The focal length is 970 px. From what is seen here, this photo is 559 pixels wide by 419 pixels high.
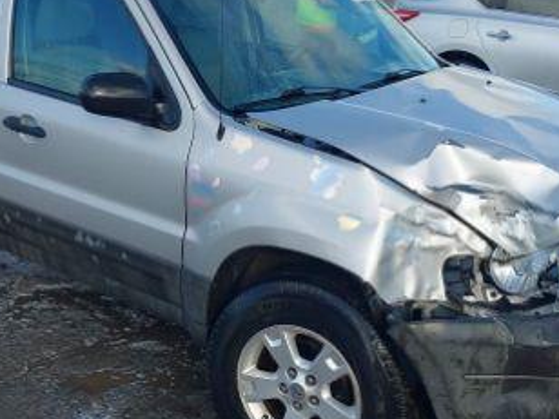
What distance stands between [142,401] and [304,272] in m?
1.11

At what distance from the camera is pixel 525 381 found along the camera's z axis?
10.2 feet

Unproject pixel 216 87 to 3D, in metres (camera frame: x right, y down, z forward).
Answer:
(-0.24, -0.46, 3.64)

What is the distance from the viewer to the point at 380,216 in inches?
123

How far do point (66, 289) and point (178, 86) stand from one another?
2001mm

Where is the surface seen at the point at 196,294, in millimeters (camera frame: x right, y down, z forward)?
(-319, 329, 3716)

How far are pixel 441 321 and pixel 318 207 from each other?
0.55 m

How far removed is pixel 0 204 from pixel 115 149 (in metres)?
0.88

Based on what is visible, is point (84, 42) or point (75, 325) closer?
point (84, 42)

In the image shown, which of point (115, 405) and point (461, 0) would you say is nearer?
point (115, 405)

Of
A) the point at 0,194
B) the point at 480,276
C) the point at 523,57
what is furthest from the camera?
the point at 523,57

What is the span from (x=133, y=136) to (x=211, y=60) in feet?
1.39

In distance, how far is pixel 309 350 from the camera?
347 cm

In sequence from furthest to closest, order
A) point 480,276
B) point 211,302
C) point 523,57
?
1. point 523,57
2. point 211,302
3. point 480,276

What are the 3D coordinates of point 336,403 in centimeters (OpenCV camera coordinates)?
(20, 68, 338)

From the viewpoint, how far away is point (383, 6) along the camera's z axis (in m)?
4.81

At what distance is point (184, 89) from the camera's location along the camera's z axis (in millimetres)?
3612

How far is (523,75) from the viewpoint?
822 centimetres

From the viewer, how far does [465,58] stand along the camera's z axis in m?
8.59

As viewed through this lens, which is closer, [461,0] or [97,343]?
[97,343]

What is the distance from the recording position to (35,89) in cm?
411

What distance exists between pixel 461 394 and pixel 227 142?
1190 mm

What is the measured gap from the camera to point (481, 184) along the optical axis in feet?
10.6
